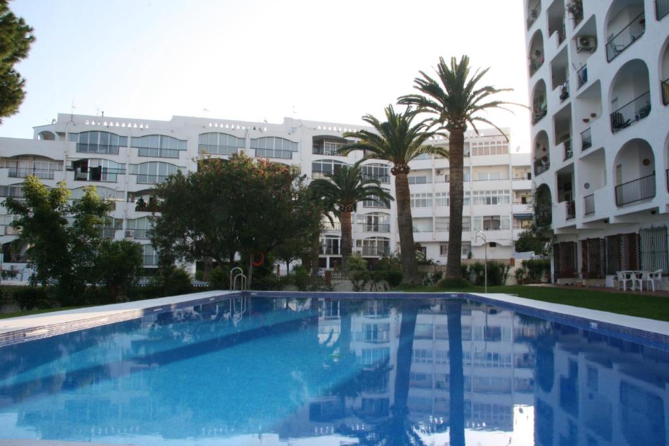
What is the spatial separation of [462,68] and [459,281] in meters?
10.7

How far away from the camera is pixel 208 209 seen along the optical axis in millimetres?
21156

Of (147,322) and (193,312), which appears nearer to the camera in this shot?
(147,322)

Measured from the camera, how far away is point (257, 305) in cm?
1831

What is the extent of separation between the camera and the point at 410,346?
9.45 m

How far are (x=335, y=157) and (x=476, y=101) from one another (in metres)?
24.7

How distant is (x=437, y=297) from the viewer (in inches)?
824

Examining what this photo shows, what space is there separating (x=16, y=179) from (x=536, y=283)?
138 ft

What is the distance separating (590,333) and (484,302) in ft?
25.4

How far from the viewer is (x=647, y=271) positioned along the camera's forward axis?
716 inches

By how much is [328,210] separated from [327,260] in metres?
16.5

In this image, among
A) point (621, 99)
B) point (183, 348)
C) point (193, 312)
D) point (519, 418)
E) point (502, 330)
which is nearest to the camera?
point (519, 418)

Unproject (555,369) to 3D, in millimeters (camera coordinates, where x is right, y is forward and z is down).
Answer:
(3298, 7449, 2192)

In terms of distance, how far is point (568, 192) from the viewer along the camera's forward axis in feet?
87.9

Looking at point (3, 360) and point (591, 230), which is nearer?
point (3, 360)

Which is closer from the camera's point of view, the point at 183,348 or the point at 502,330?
the point at 183,348

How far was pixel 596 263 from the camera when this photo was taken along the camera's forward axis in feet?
77.2

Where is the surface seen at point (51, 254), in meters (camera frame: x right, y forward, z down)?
(-11.63, 20.52, 1.31)

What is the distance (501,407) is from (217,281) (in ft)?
66.6

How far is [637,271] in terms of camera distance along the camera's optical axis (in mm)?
19016

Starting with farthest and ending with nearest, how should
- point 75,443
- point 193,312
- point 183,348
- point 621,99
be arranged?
point 621,99
point 193,312
point 183,348
point 75,443

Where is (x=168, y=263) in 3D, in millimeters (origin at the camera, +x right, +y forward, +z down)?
(-7554, 22781, 1848)

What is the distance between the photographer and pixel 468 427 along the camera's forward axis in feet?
16.0
